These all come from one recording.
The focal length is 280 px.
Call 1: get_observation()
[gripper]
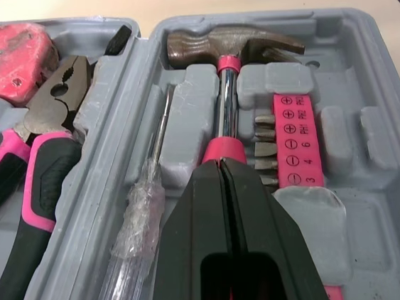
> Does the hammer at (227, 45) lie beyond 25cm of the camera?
No.
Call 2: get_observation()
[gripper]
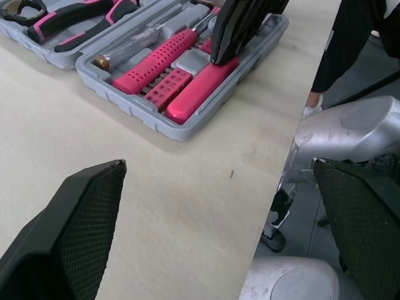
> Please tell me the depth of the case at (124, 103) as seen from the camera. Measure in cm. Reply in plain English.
From the viewpoint of this photo, the case at (124, 103) is 21.3cm away.
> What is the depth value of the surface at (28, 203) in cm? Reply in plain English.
The range from the camera to the surface at (28, 203) is 18.0cm.
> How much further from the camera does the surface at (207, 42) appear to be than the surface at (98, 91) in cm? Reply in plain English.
The additional distance from the camera to the surface at (207, 42), beyond the surface at (98, 91), is 3.9cm.
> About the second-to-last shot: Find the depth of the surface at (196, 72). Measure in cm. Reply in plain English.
Relative to the camera, the surface at (196, 72) sits at a depth of 14.4cm.
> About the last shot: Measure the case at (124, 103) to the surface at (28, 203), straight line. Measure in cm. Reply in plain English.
The case at (124, 103) and the surface at (28, 203) sit about 9.5cm from each other.
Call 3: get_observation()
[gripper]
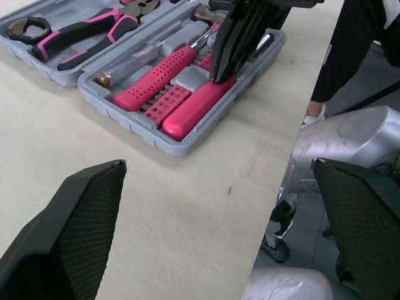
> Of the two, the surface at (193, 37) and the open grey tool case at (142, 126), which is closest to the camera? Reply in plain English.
Of the surface at (193, 37) and the open grey tool case at (142, 126), the one in front from the camera's view is the open grey tool case at (142, 126).
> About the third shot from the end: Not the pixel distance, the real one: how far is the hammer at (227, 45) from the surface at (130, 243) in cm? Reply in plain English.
The actual distance between the hammer at (227, 45) and the surface at (130, 243) is close to 11.1cm.
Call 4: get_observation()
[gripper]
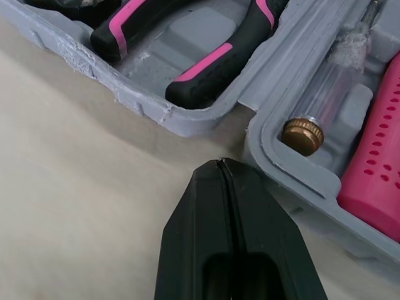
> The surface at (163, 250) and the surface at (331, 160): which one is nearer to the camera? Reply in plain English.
Between the surface at (163, 250) and the surface at (331, 160), the lens is nearest to the surface at (163, 250).
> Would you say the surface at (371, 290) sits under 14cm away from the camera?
Yes.
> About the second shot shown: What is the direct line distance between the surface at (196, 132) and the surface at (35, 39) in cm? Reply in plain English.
Measured point to point, the surface at (196, 132) and the surface at (35, 39) are 17.4cm apart.
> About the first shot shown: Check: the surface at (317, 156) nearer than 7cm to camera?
No.
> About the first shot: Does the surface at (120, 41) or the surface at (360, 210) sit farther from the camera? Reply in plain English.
Between the surface at (120, 41) and the surface at (360, 210), the one lying at greater depth is the surface at (120, 41).
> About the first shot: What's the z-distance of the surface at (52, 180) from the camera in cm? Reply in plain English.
From the lens, the surface at (52, 180) is about 11.5cm away.
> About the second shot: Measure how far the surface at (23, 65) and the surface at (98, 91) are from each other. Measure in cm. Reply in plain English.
The distance from the surface at (23, 65) to the surface at (98, 91) is 8.5cm.
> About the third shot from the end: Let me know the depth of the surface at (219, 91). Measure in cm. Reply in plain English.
The distance from the camera to the surface at (219, 91) is 22.4cm.
